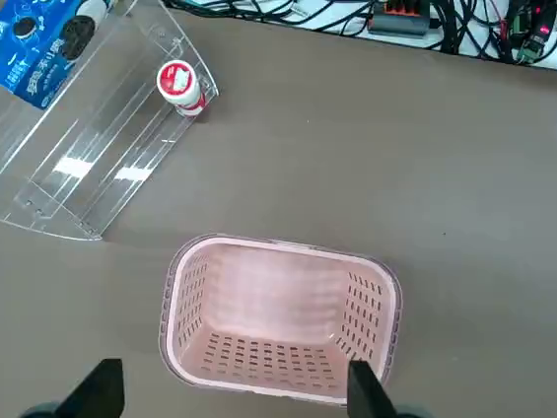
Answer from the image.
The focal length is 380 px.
In the wrist camera view, aligning the jaws with the blue packet @ (34,54) takes a move of 220 mm to the left and 208 mm up.
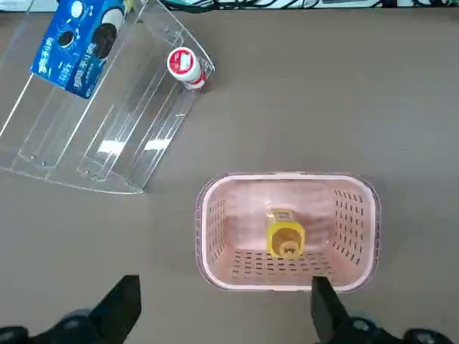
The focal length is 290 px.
In the wrist camera view, aligning the jaws with the blue carton @ (79,41) takes a move of 215 mm to the left and 211 mm up.
